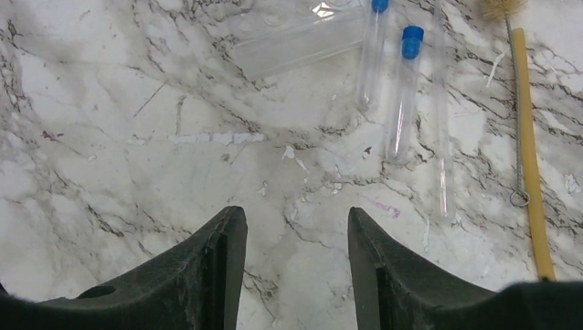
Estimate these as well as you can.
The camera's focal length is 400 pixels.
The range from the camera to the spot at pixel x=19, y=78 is 27 centimetres.
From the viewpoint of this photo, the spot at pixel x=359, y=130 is 23 centimetres away.
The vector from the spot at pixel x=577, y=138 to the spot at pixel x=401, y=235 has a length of 12 centimetres.
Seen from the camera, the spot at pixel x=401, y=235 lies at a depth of 22 centimetres.
